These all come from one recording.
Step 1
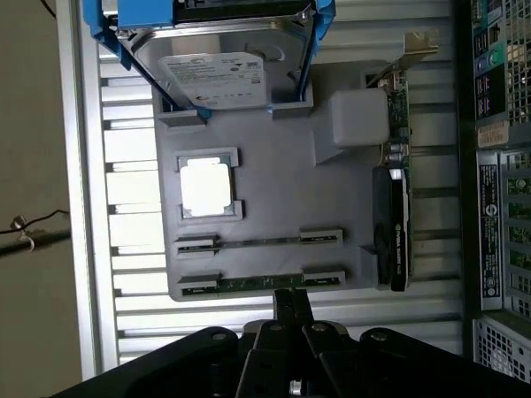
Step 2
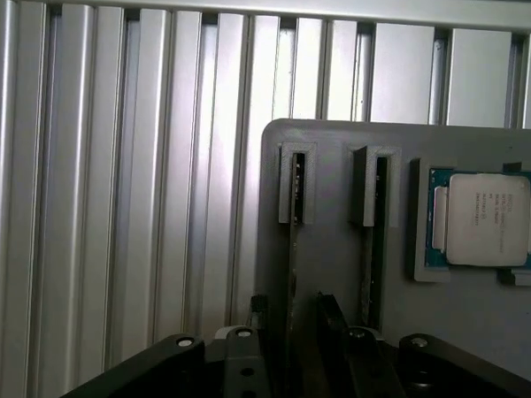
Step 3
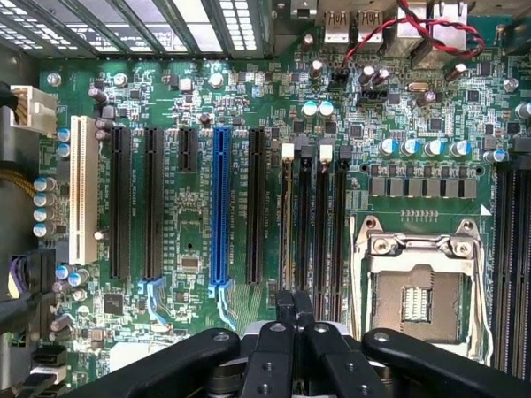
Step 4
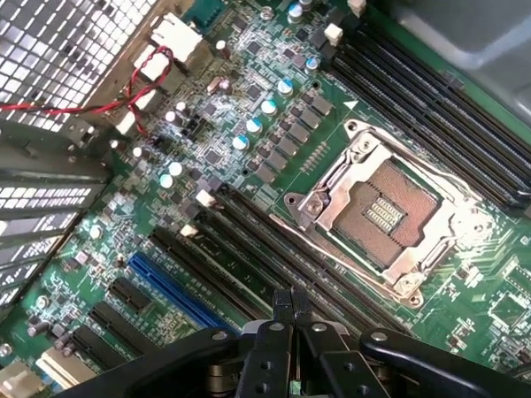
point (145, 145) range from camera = 21.4 centimetres.
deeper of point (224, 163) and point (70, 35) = Point (224, 163).
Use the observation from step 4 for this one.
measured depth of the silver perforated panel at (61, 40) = 14.2 centimetres.
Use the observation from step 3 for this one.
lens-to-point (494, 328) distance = 20.0 centimetres.
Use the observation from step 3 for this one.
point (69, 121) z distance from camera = 21.1 centimetres.
